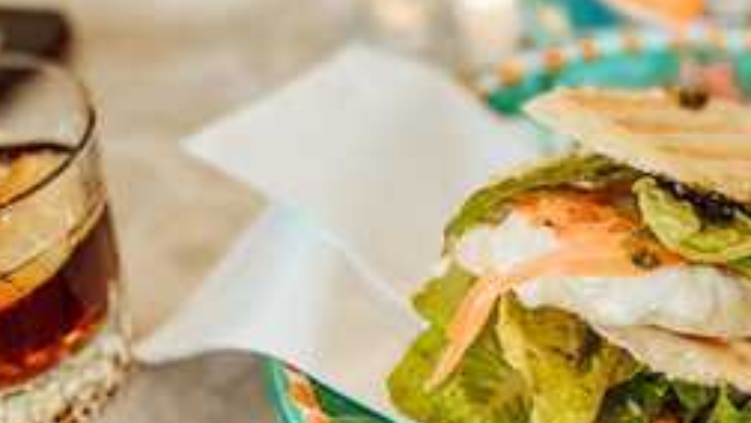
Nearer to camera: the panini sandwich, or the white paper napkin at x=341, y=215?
the panini sandwich
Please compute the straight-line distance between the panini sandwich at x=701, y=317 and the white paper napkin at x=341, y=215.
approximately 13.8 cm
